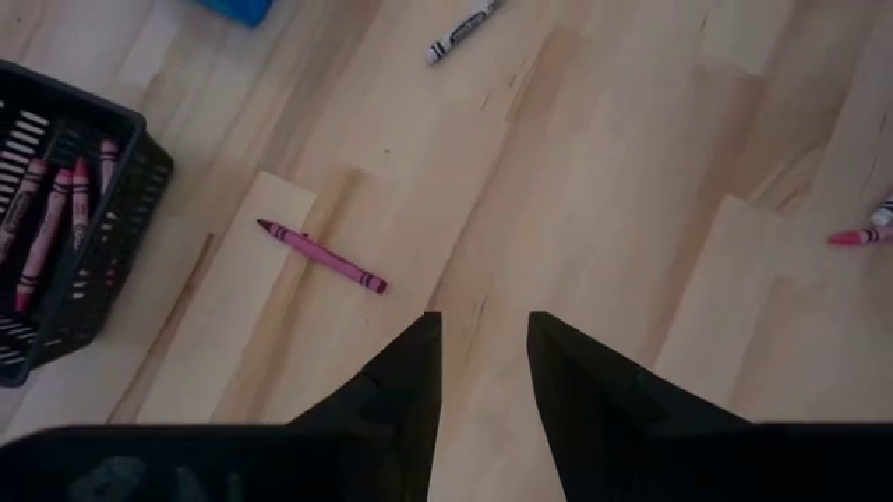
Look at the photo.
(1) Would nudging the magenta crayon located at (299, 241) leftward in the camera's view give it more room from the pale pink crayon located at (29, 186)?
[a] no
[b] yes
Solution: a
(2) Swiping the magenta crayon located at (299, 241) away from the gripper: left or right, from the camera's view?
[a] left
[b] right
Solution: a
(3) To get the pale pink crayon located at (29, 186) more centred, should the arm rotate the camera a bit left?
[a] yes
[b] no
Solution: a
